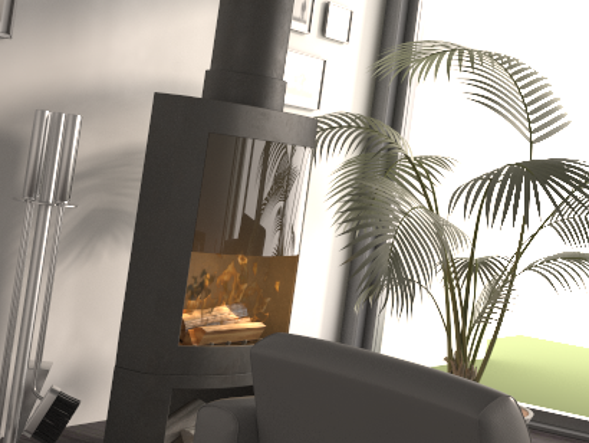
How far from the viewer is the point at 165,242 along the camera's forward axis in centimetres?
421

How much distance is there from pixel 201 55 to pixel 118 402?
155 centimetres

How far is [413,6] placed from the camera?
20.8 feet

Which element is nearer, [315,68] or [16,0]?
[16,0]

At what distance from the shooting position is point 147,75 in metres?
4.93

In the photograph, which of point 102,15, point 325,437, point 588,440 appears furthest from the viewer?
point 588,440

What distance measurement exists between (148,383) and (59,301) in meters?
0.65

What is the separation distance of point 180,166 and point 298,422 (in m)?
1.67

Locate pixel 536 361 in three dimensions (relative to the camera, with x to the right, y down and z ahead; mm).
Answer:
(1551, 899, 8141)

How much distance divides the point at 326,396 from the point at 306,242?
3464mm

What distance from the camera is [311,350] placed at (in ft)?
8.72

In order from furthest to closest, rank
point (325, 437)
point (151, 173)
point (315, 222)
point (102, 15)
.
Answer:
point (315, 222), point (102, 15), point (151, 173), point (325, 437)

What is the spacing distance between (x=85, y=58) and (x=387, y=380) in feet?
8.26

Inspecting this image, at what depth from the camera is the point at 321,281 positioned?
245 inches

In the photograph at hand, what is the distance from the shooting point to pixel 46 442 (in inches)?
159

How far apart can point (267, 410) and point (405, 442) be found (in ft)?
1.33

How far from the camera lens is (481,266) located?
18.7 feet

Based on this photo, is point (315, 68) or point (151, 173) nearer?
point (151, 173)

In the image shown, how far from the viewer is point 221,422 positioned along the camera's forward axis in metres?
2.80

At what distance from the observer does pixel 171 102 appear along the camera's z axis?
4.22 metres

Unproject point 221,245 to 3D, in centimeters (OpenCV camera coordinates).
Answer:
(-24, 8, 430)

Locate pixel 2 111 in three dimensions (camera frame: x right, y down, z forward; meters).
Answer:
(-0.97, -0.37, 4.35)

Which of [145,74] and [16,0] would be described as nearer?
[16,0]
